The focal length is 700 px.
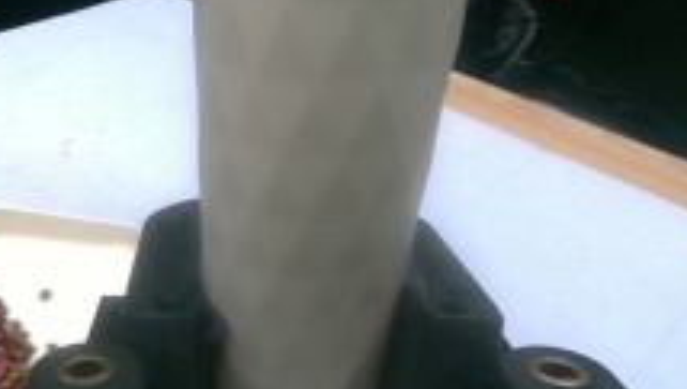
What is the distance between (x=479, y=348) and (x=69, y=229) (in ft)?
0.99

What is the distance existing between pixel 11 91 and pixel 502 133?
338 millimetres

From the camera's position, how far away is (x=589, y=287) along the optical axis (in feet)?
1.21

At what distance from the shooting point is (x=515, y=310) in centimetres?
34.6

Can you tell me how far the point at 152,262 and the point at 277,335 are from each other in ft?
0.06

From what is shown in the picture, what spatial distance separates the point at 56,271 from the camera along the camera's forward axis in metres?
0.32

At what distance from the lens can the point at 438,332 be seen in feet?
0.26

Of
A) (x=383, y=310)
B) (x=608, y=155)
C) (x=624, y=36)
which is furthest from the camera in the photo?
(x=624, y=36)

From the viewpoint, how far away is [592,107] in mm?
2037

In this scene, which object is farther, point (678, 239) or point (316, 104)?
point (678, 239)

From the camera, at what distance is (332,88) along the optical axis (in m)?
0.06

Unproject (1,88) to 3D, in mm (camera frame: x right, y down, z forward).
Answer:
(-243, -77, 469)

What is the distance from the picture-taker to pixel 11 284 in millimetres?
308

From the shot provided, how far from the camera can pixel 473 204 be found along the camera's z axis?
41.7 centimetres

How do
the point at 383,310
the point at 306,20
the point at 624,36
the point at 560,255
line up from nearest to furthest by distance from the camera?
the point at 306,20 → the point at 383,310 → the point at 560,255 → the point at 624,36

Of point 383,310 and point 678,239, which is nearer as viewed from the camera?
point 383,310

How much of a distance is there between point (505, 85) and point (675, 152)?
459mm

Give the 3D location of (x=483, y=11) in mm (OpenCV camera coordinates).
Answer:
(351, -474, 1942)

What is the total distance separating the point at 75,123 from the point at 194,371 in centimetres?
40.3

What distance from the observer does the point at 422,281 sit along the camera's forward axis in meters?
0.08

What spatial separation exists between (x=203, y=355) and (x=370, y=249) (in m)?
0.02

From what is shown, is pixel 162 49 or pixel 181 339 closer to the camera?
pixel 181 339

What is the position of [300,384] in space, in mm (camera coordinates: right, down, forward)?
(-5, 22, 81)
